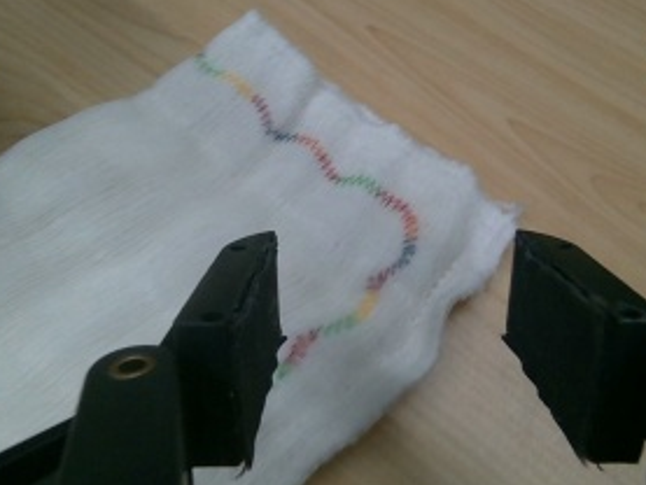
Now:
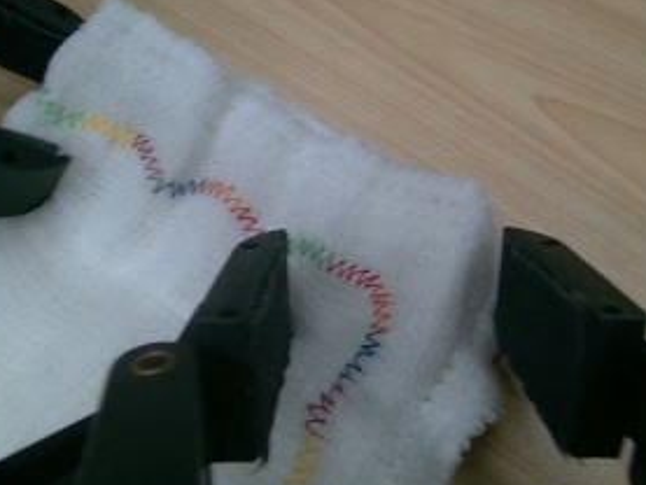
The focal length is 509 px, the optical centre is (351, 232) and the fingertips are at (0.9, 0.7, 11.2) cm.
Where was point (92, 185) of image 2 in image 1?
[222, 123]
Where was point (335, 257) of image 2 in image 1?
[382, 188]
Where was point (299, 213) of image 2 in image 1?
[358, 160]
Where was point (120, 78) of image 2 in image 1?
[252, 58]
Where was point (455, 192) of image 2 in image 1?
[458, 170]
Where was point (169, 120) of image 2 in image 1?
[279, 90]
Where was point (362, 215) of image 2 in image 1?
[399, 170]
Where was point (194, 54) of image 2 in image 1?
[298, 56]
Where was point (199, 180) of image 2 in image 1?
[293, 133]
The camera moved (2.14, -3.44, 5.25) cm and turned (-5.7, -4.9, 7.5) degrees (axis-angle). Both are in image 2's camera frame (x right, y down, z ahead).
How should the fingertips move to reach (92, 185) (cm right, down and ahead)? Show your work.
In image 1: (222, 123)
Lens distortion: small
Without the rotation = (222, 123) rotated by (5.7, 4.9, -7.5) degrees = (248, 87)
Disparity in x = 248 − 92 = 156 px
Pixels from centre = 248 − 351 = -103 px
Depth = (focal length × move right − pixels from centre × move ahead) / disparity = (509 × 2.14 − (-103) × 5.25) / 156 = (1089.26 − (-540.75)) / 156 = 1630.01 / 156 = 10.4 cm
Right of the camera = (x − centre x) × depth / focal length = (92 − 351) × 10.4 / 509 = -5.3 cm
Down from the camera = (y − centre y) × depth / focal length = (185 − 232) × 10.4 / 509 = -1.0 cm
From the fingertips = (right, down, depth) − fingertips = (-5.3, -1.0, 10.4) − (0.9, 0.7, 11.2) = (-6.2, -1.7, -0.8) cm
Between the fingers? no
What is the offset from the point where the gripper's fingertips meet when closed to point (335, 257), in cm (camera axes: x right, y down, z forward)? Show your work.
In image 1: (382, 188)
Lens distortion: small
Without the rotation = (382, 188) rotated by (5.7, 4.9, -7.5) degrees = (417, 129)
Disparity in y = 129 − 257 = -128 px
Pixels from centre = 129 − 232 = -103 px
Depth = (focal length × move down − pixels from centre × move ahead) / disparity = (509 × (-3.44) − (-103) × 5.25) / (-128) = (-1750.96 − (-540.75)) / (-128) = -1210.21 / (-128) = 9.5 cm
Right of the camera = (x − centre x) × depth / focal length = (335 − 351) × 9.5 / 509 = -0.3 cm
Down from the camera = (y − centre y) × depth / focal length = (257 − 232) × 9.5 / 509 = 0.5 cm
From the fingertips = (right, down, depth) − fingertips = (-0.3, 0.5, 9.5) − (0.9, 0.7, 11.2) = (-1.2, -0.2, -1.7) cm
Between the fingers? yes
